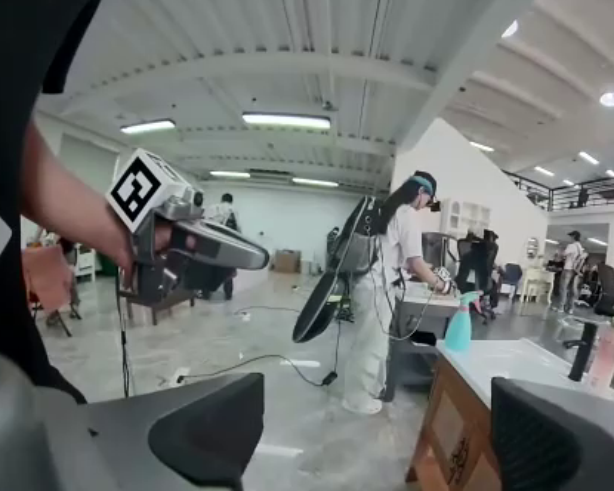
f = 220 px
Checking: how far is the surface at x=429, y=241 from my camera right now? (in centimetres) About 292.4 centimetres
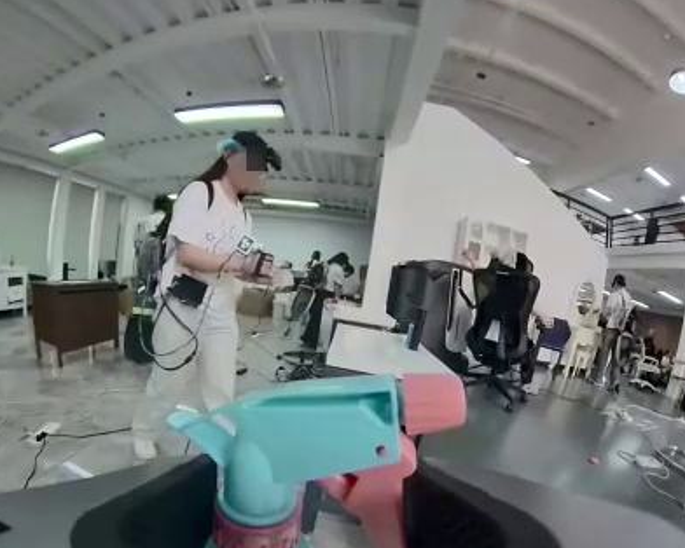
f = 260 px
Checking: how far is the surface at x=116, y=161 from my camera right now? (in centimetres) About 398.1 centimetres
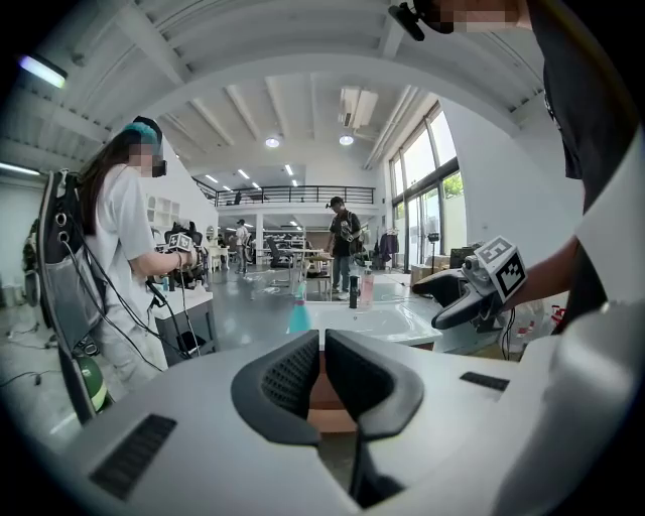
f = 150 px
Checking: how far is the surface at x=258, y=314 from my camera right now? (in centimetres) About 194.0 centimetres
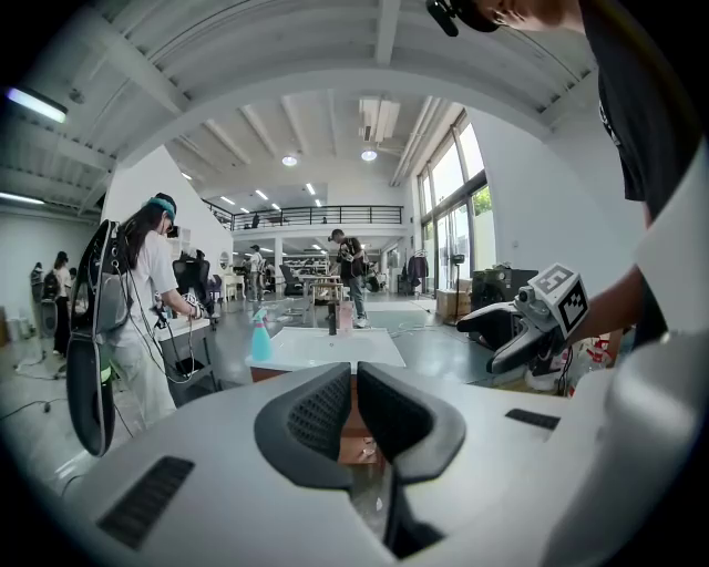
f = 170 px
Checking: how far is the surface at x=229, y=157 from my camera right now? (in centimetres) About 554.8 centimetres
